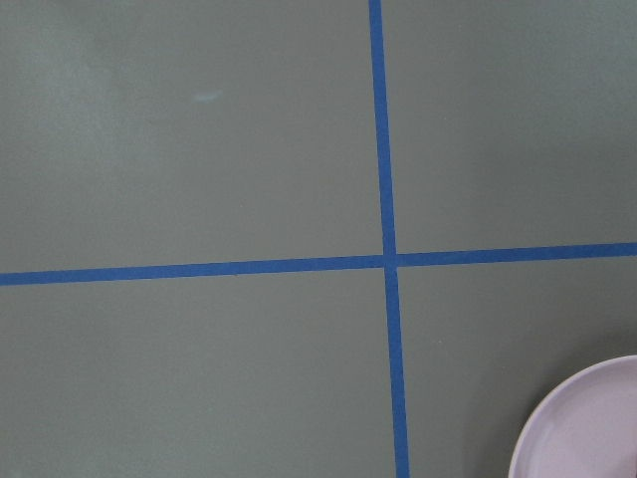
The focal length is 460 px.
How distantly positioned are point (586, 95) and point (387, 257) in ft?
0.658

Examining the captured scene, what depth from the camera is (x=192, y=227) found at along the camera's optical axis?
0.373 metres

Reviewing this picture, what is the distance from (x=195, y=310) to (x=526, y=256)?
26.2 cm

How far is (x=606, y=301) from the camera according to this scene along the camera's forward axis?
349mm

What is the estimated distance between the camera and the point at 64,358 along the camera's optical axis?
373 mm

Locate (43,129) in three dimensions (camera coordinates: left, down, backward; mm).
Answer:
(230, -93, -385)

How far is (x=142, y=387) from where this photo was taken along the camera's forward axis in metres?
0.367

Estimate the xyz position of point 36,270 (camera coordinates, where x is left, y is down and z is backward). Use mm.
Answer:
(232, 24, -379)

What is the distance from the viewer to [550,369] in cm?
34.8

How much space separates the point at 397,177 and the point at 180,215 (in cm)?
17.7

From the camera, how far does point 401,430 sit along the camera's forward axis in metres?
0.352

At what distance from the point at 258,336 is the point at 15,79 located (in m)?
0.300

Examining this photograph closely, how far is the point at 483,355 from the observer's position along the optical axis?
0.352 meters

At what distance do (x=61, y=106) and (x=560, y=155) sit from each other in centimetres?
40.7

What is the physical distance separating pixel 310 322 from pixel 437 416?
12.0cm

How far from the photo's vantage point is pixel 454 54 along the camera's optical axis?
0.368 meters

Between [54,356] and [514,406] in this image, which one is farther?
[54,356]

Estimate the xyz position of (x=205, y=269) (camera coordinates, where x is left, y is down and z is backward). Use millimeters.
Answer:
(91, 23, -370)

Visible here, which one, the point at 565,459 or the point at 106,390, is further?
the point at 106,390

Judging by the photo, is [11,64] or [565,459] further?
[11,64]

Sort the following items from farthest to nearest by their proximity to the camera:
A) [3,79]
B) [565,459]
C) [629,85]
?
[3,79] > [629,85] > [565,459]

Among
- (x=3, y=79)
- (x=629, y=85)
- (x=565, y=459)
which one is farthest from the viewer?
(x=3, y=79)

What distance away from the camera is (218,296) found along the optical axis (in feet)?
1.208
